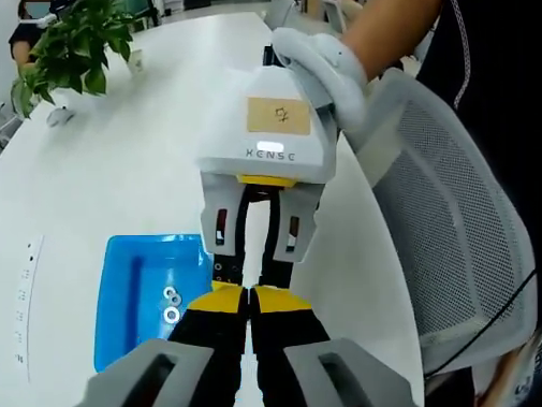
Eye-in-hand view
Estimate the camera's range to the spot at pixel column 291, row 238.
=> 157 mm
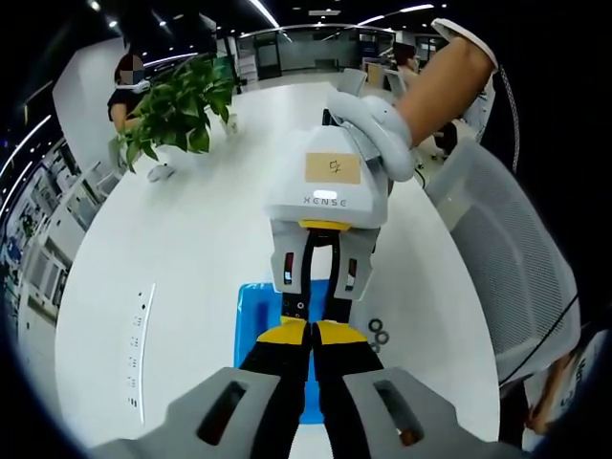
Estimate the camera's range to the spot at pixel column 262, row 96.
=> 1135 mm
